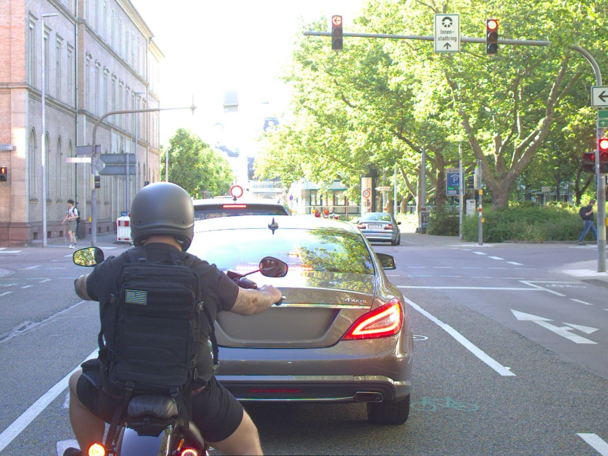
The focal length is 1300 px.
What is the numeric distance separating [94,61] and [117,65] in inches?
311

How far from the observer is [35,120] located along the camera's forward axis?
48.1m

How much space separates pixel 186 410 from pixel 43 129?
4613 cm

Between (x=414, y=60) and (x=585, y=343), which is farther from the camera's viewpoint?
(x=414, y=60)

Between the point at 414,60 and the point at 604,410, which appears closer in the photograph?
the point at 604,410

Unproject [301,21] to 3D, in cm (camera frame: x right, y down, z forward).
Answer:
(-12, -1188, 7519)

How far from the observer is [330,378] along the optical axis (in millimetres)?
7846

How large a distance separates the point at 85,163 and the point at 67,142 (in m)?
4.85

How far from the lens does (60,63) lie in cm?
5365

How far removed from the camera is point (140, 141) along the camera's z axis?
79.0 metres

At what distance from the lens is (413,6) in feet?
174

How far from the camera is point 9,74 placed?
48119mm

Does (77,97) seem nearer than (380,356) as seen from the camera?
No

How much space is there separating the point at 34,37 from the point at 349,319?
42.0 m

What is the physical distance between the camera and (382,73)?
7003 cm

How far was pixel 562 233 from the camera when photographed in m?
53.1

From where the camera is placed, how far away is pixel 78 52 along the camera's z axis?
190 feet

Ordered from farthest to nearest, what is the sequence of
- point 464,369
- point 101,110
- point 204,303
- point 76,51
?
point 101,110, point 76,51, point 464,369, point 204,303

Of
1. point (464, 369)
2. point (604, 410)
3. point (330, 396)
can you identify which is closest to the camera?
point (330, 396)

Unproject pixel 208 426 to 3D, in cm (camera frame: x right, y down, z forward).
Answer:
(-37, 76, 498)

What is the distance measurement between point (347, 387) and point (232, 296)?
286 cm

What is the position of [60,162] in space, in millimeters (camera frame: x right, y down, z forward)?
(-10065, -2681, 53686)

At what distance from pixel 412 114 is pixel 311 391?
6263cm
